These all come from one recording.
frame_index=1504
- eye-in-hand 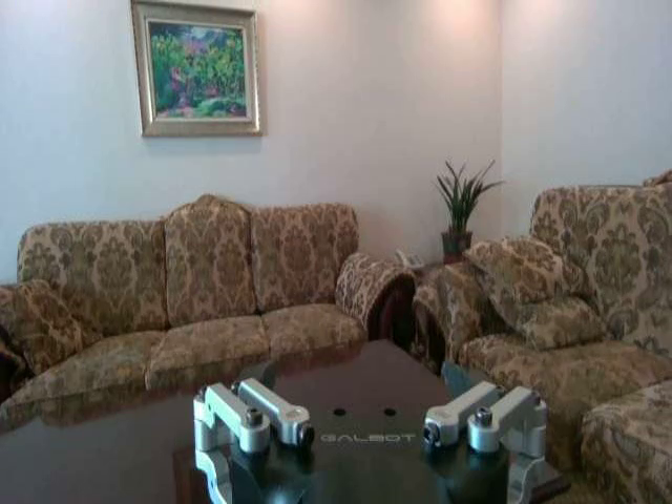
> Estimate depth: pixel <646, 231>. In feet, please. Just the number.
5
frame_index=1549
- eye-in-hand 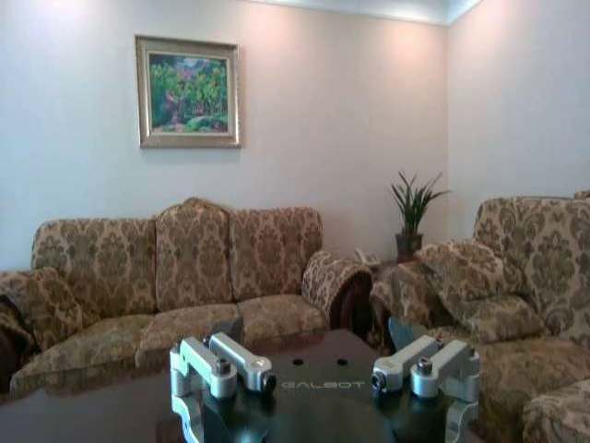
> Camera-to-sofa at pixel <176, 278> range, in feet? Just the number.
7
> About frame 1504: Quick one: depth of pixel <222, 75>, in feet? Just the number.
8
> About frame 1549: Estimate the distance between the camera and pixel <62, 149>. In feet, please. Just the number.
7
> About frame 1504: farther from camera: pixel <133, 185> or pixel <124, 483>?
pixel <133, 185>
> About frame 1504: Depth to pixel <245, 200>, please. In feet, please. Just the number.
8
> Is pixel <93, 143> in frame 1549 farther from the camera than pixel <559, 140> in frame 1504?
no
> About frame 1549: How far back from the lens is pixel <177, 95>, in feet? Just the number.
8
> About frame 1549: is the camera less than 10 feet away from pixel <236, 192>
yes
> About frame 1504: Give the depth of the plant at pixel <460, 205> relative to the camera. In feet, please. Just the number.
9
